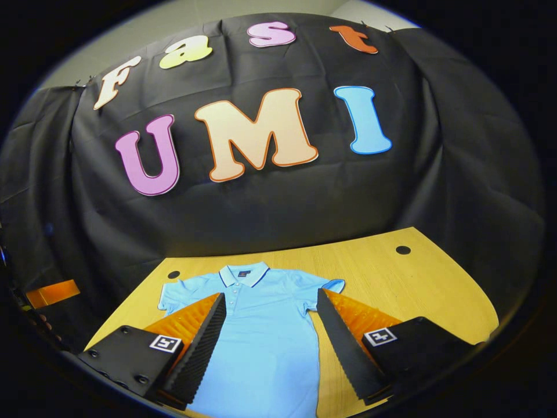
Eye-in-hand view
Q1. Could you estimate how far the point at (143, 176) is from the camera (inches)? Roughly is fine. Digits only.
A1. 21

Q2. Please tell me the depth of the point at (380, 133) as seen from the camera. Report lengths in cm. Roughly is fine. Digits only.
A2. 55

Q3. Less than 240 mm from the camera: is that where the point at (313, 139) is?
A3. No.

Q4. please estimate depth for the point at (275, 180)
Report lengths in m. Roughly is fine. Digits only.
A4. 0.59

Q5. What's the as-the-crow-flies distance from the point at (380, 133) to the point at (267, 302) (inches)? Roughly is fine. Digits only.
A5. 28

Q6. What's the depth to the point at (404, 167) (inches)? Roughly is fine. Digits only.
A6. 23

